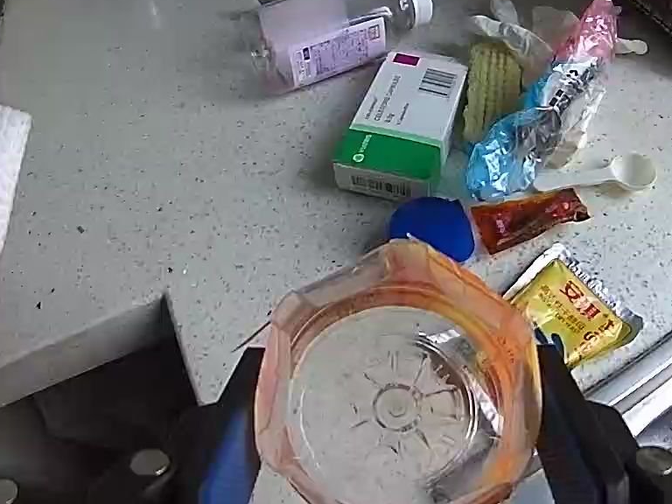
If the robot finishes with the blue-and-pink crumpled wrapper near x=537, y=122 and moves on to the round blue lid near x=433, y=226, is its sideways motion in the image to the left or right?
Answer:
left
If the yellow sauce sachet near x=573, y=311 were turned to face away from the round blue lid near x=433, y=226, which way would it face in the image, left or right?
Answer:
right
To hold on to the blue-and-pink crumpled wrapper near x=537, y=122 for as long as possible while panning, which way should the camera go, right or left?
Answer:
right
